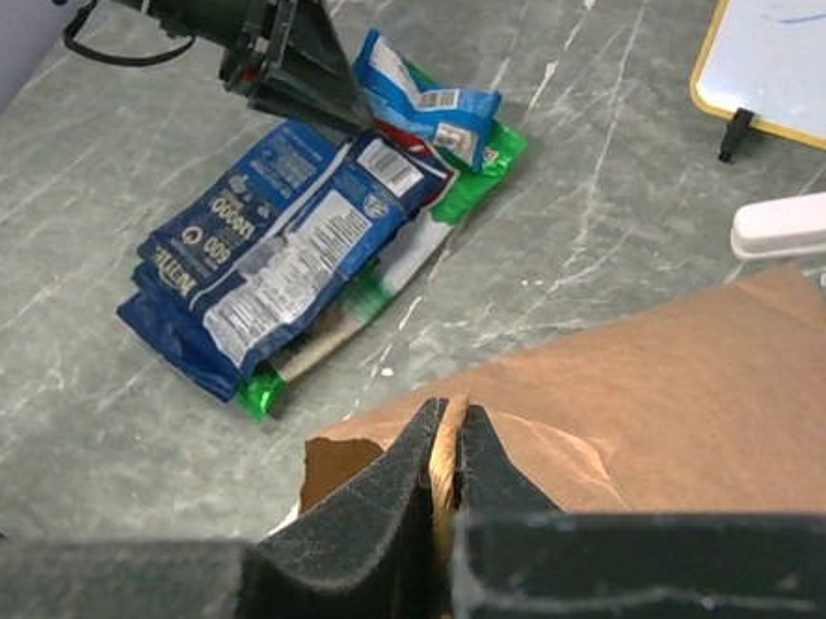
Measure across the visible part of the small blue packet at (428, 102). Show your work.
Actual size ~ 11.3 cm
Opposite edges: (356, 65), (490, 134)
Apparent size = sqrt((490 - 356)**2 + (134 - 65)**2) = 151 px
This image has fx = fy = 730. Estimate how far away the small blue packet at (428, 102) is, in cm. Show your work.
Depth = focal length * actual size / apparent size = 730 * 11.3 / 151 = 54.6 cm
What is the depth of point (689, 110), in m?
0.563
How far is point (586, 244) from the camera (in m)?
0.544
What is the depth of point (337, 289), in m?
0.524
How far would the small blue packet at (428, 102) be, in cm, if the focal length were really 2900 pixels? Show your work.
Depth = focal length * actual size / apparent size = 2900 * 11.3 / 151 = 217.0 cm
